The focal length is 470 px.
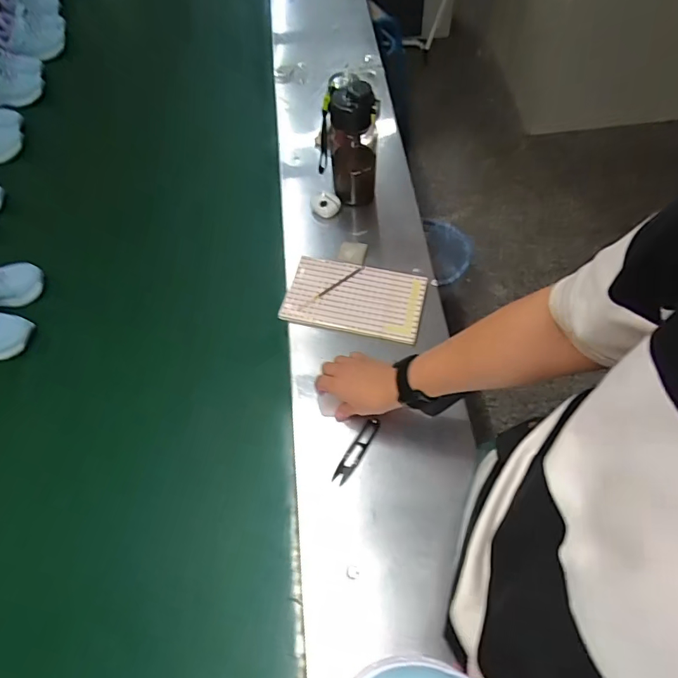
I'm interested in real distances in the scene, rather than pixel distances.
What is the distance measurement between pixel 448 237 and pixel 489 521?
120.5cm

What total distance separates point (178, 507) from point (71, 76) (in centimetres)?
102.8

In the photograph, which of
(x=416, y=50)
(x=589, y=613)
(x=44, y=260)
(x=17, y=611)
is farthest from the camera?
(x=416, y=50)

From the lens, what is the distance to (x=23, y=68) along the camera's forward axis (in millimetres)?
1082

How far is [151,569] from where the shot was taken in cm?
77.8

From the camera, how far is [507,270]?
1.71m

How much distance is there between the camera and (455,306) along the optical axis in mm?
1616

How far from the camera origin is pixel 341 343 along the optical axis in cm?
73.6

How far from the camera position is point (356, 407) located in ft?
1.99

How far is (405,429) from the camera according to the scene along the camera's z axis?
70.5 centimetres

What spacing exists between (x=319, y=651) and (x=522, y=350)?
0.41 metres

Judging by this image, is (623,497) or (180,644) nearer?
(623,497)

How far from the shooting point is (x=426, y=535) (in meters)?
0.59

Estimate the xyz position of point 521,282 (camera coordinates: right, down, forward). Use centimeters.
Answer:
(63.8, -19.8, 165.8)

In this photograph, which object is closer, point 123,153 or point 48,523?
point 48,523

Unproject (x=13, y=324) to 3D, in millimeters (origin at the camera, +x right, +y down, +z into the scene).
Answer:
(-520, -24, 758)

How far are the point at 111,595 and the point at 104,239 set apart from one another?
605mm

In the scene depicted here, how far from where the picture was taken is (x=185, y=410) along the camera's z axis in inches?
32.73

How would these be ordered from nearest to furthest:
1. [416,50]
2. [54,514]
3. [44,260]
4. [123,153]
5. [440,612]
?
[440,612] < [54,514] < [44,260] < [123,153] < [416,50]

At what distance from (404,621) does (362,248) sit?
0.54 metres

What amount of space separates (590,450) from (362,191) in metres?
0.67

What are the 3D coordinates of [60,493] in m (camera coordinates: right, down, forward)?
(-0.456, 0.253, 0.777)

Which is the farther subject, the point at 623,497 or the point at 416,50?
the point at 416,50
